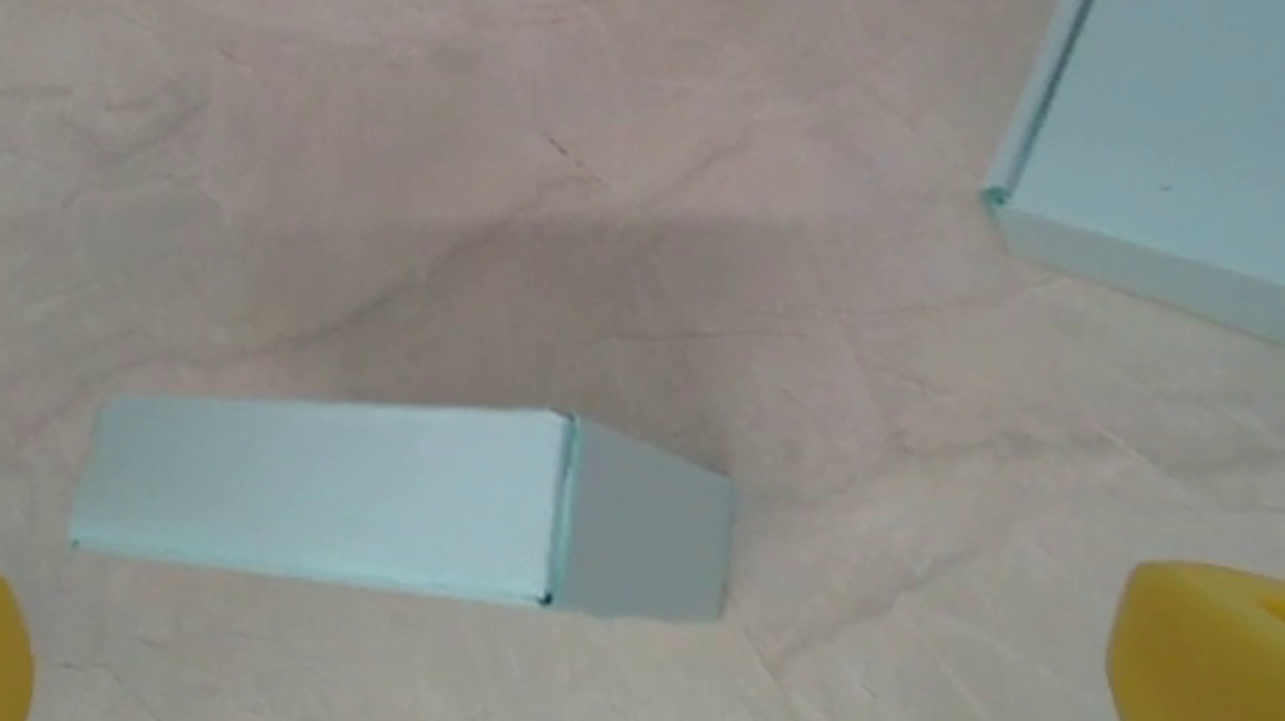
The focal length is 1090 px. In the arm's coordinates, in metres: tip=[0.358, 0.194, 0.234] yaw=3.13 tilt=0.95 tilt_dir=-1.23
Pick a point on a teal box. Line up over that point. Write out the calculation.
Teal box: pixel (1228, 142)
Spot straight below the gripper: (952, 665)
Offset right in the picture ≈ 0.085 m
Offset up in the picture ≈ 0.108 m
Picture right, in the arm's axes = (cos(yaw), sin(yaw)) = (cos(3.13), sin(3.13)) = (-1.000, 0.012)
Picture up, in the arm's axes = (-sin(yaw), cos(yaw)) = (-0.012, -1.000)
Move = offset right * picture right + offset up * picture up = 0.085 * (-1.000, 0.012) + 0.108 * (-0.012, -1.000) = (-0.086, -0.107) m
Goal = tip + move = (0.358, 0.194) + (-0.086, -0.107) = (0.272, 0.087) m
Length of the move = sqrt((-0.086)^2 + (-0.107)^2) = 0.137 m
Lined up before the move (within 0.02 m)? 0.137 >= 0.02, so no
